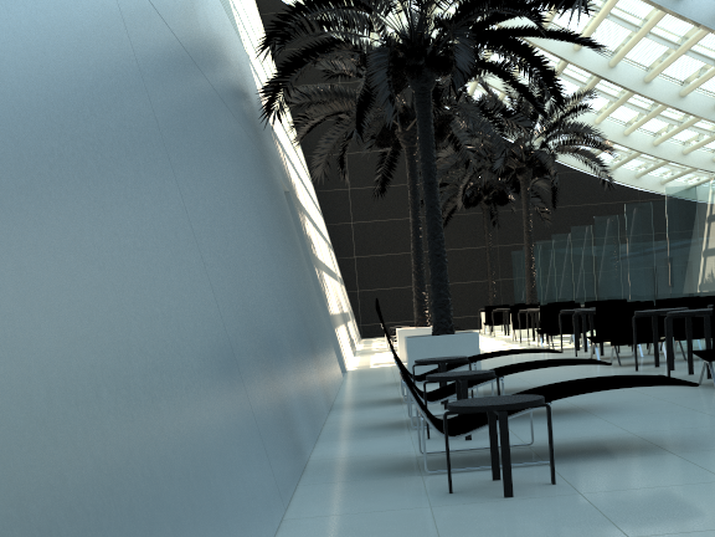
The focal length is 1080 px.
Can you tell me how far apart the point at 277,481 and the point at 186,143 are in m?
2.28

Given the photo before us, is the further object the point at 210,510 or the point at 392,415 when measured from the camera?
the point at 392,415

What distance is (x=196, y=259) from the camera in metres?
5.81

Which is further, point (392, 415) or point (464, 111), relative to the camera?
point (464, 111)

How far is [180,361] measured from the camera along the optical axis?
14.5 ft

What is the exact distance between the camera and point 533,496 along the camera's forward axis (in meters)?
5.76

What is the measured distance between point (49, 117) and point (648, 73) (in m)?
25.1

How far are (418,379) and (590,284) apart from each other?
1478cm

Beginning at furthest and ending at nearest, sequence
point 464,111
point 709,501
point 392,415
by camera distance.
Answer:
point 464,111 > point 392,415 > point 709,501

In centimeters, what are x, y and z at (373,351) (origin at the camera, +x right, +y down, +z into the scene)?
(40, 212, 2776)

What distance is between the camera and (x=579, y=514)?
5181mm

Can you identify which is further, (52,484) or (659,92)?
(659,92)

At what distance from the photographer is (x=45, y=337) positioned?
279 centimetres

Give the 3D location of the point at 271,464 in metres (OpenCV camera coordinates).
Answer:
(-0.48, 1.09, 6.01)

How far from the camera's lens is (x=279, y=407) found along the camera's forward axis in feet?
24.0

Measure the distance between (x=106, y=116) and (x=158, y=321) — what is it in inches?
36.7

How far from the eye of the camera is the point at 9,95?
3270 mm

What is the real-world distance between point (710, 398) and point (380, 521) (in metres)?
5.48

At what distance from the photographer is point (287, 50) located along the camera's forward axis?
4037 cm

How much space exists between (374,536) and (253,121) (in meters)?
10.8

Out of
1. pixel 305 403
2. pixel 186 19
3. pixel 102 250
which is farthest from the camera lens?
pixel 186 19

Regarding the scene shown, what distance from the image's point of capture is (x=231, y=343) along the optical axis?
6040 mm

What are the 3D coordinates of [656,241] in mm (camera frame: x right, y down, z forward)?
(5588, -497, 20237)
